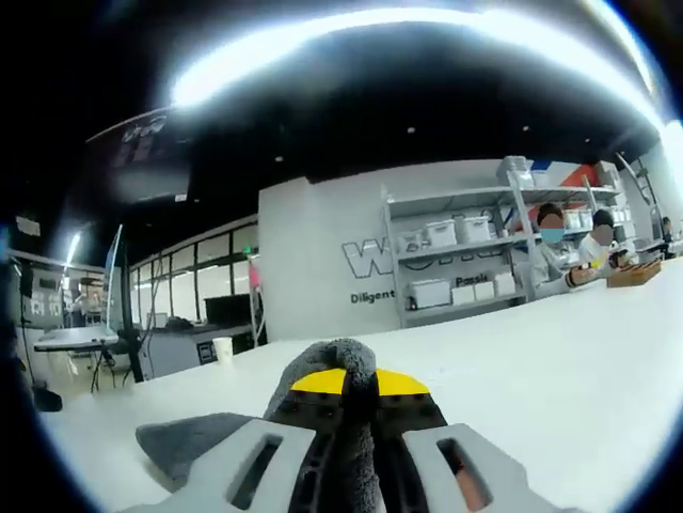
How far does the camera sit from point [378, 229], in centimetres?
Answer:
Approx. 273.4 cm
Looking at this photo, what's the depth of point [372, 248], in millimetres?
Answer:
Approx. 2714 mm
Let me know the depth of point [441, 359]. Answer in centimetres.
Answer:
Approx. 47.1 cm
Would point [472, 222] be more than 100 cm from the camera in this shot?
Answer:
Yes
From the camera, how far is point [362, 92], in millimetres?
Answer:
Approx. 1673 mm
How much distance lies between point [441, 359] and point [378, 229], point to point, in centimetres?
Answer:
Approx. 236.3 cm
